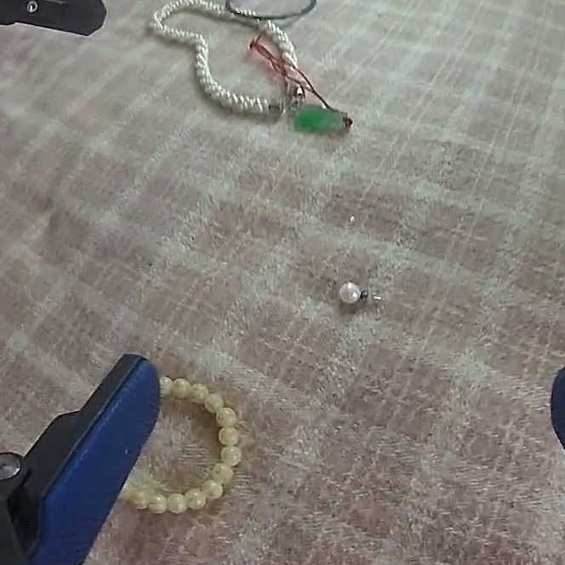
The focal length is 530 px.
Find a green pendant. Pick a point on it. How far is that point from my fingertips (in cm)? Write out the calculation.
Where the fingertips would meet: pixel (355, 357), depth ≈ 12.9 cm
Green pendant: pixel (311, 118), depth ≈ 28.6 cm
Ahead = object depth - fingertip depth = 28.6 - 12.9 = 15.7 cm
Right of the fingertips ≈ -2.3 cm
Down from the fingertips ≈ -8.8 cm
Total distance = √(ahead² + right² + down²) = √(15.7² + (-2.3)² + (-8.8)²) = 18.1 cm
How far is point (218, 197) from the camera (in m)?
0.254
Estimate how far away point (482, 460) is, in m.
0.172
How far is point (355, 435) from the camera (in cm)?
18.2
